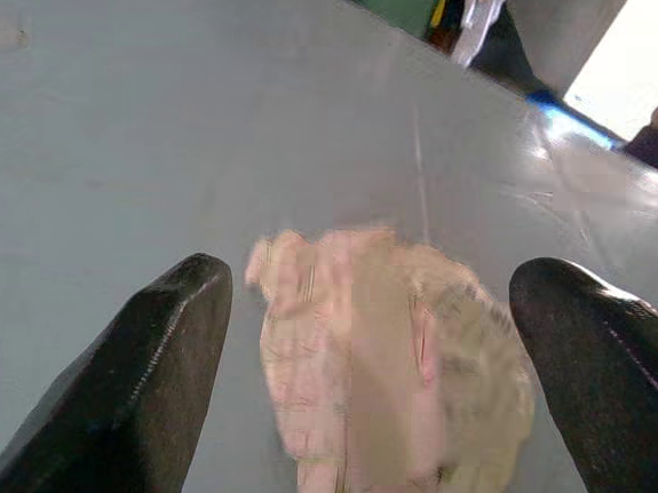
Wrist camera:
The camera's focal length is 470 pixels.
Q1. distance camera the point at <274, 111>
A1. The point at <274, 111> lies at roughly 275 millimetres from the camera.

Q2. Locate a crumpled beige tissue and estimate the distance from the camera (mm). Answer unknown if you can't see it.
A2. <386, 362>, 141 millimetres

Q3. Note to self: check how much farther the point at <399, 92> is from the camera than the point at <175, 153>.
A3. Measured from the camera, the point at <399, 92> sits behind the point at <175, 153> by 138 millimetres.

